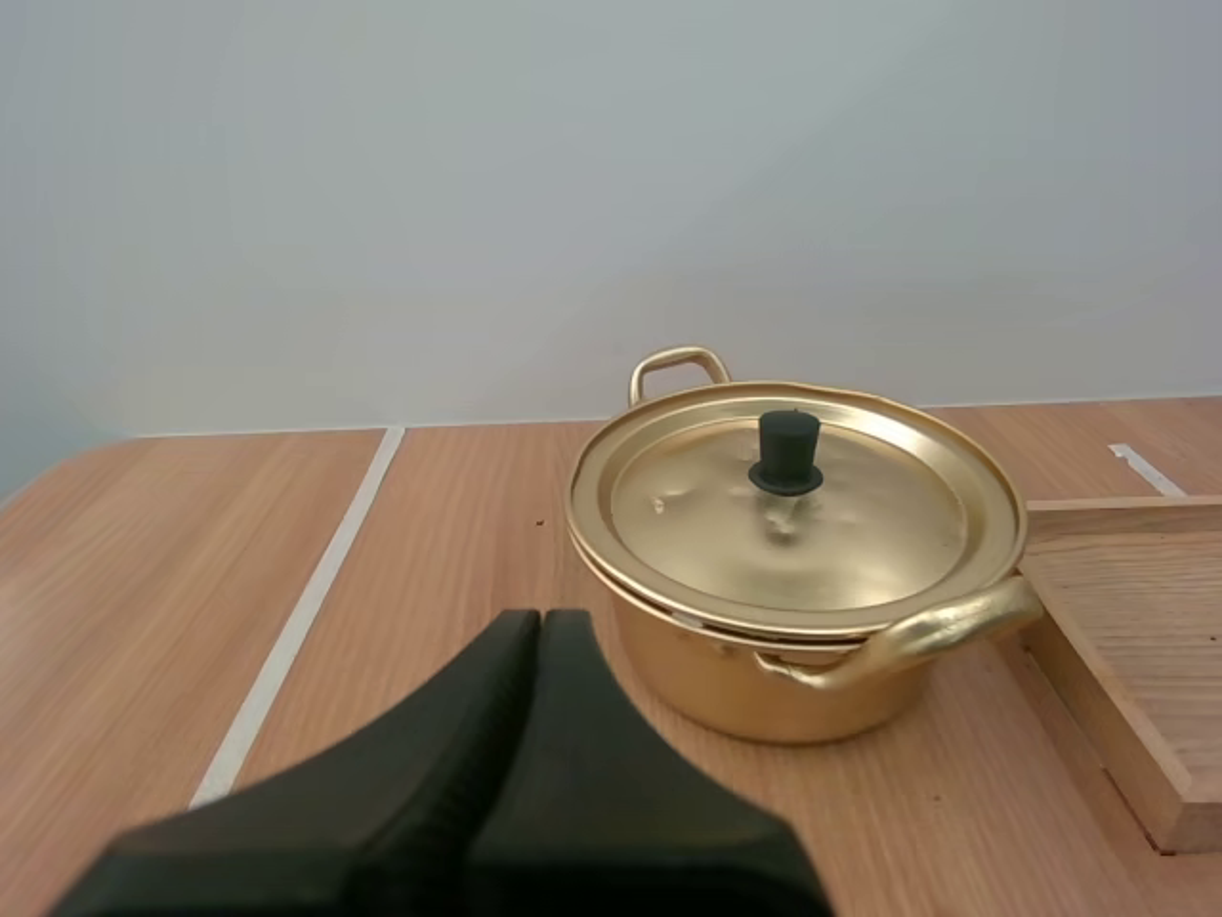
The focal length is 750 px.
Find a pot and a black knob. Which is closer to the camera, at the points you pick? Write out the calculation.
Pot: pixel (764, 677), depth ~ 23.6 cm
Black knob: pixel (783, 455), depth ~ 27.4 cm
Depths: 23.6 < 27.4
Closer: pot
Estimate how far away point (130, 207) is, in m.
0.427
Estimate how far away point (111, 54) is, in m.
0.387
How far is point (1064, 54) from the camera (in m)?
0.390
